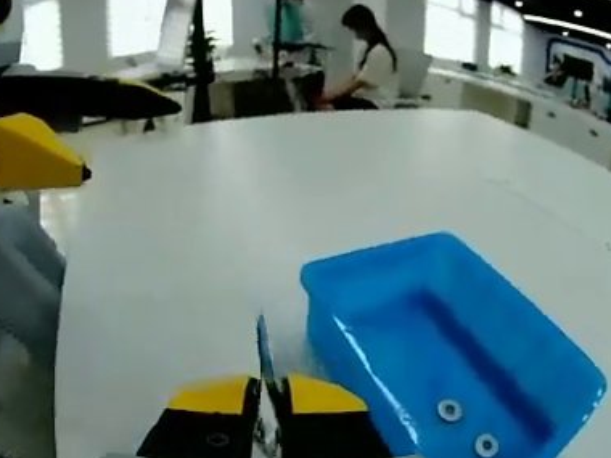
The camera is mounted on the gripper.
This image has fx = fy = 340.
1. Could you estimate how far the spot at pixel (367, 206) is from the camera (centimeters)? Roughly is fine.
Around 38cm.
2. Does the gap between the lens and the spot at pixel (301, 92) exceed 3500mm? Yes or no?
No.
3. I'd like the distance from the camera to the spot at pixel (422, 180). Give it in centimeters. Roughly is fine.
Around 46cm.
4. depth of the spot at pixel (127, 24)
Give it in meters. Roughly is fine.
Around 3.10m.
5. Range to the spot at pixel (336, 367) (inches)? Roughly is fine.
Around 7in.
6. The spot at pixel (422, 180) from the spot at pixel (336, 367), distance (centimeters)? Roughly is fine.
Around 35cm.
